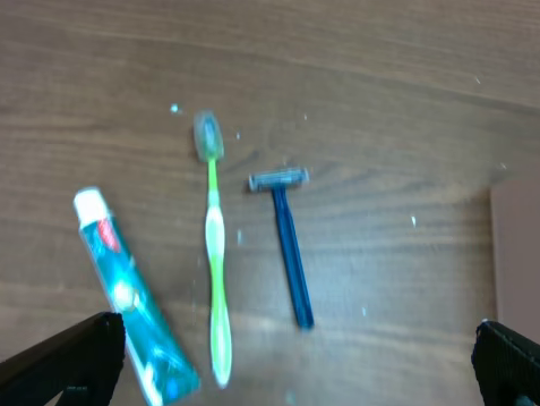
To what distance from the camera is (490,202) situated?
11.58 inches

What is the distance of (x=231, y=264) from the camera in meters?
0.265

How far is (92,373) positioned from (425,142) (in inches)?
11.63

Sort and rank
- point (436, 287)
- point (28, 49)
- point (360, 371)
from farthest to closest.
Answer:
point (28, 49) → point (436, 287) → point (360, 371)

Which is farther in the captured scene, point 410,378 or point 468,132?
point 468,132

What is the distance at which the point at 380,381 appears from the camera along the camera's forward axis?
0.248 m

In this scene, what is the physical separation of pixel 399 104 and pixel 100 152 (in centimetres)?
24.7

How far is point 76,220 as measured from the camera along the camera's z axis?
26.7cm

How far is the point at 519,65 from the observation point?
0.340 meters

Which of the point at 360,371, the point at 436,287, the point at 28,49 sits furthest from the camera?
the point at 28,49

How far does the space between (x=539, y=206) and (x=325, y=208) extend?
149mm

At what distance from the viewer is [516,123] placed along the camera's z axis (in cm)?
32.0

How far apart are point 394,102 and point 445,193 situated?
90 mm

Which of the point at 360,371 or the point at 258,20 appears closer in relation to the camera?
the point at 360,371

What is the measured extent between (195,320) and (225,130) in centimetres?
14.4

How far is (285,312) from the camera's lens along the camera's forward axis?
25.7 centimetres

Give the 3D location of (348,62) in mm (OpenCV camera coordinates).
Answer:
(70, -125, 324)

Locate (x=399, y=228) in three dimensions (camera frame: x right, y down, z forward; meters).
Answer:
(0.101, 0.020, 0.282)

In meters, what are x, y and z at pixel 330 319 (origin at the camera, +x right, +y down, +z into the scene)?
(0.043, 0.082, 0.258)

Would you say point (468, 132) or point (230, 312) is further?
point (468, 132)

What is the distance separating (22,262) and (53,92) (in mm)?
131

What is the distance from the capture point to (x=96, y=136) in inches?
11.27

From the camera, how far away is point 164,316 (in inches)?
9.91
